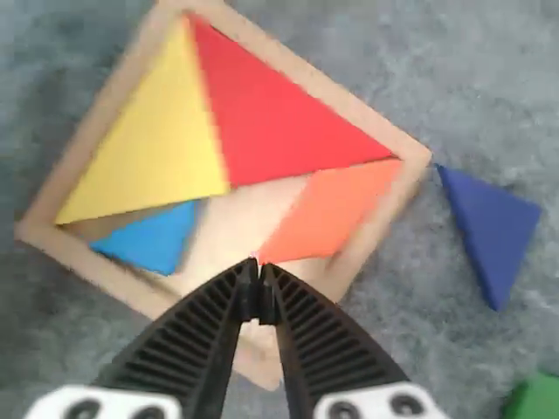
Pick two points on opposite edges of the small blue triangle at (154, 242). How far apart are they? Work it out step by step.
Real size ~ 2.7 cm
Opposite edges: (143, 217), (168, 274)
Size in the image = sqrt((168 - 143)**2 + (274 - 217)**2) = 62 px
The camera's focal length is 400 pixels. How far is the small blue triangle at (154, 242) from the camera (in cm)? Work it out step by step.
Depth = focal length * real size / size in the image = 400 * 2.7 / 62 = 17.4 cm
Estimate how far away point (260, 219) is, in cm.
17.2
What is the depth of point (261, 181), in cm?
16.9
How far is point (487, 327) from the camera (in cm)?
18.3
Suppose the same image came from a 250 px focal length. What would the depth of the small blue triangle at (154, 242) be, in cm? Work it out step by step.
Depth = focal length * real size / size in the image = 250 * 2.7 / 62 = 10.9 cm
